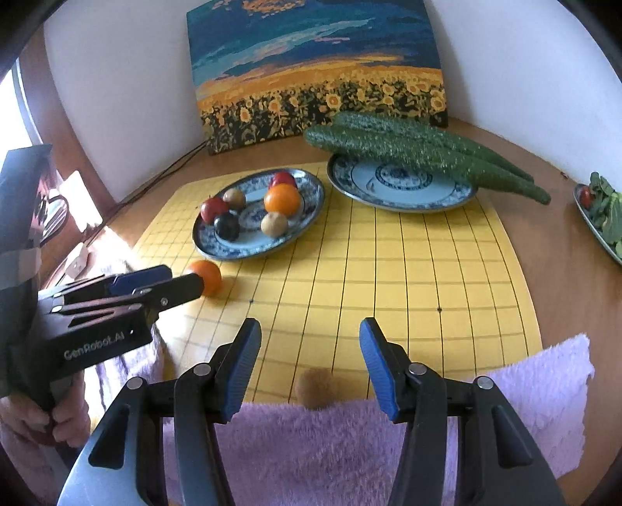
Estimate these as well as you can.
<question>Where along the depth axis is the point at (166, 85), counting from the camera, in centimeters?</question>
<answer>36.0 centimeters</answer>
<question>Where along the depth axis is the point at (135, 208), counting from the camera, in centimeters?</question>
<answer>38.6 centimeters</answer>
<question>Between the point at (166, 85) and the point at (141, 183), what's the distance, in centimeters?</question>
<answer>25.5 centimeters</answer>
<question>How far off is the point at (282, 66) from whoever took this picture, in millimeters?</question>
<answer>333 millimeters</answer>
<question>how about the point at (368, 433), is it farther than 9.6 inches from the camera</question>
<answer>No</answer>
